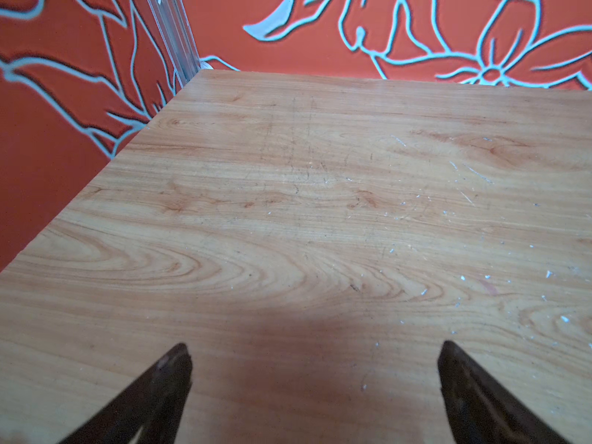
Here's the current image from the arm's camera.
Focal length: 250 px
In terms of distance from the camera, by what margin does the point at (x=214, y=134) exceed the point at (x=493, y=283)?
Answer:
0.141 m
Camera-to-point at (x=363, y=292) range?
Answer:
0.182 m
What depth would a depth sensor at the camera report for the point at (x=232, y=134)?
Answer:
0.315 m
Give me the depth of the point at (x=182, y=189).
Answer:
0.262 m
Estimate how far from the lens the point at (x=322, y=241) is.
Answer:
0.211 m
Say the depth of the point at (x=249, y=58).
Answer:
0.431 m
Q: distance between the point at (x=493, y=283) and the point at (x=214, y=134)?
Answer:
0.322 m
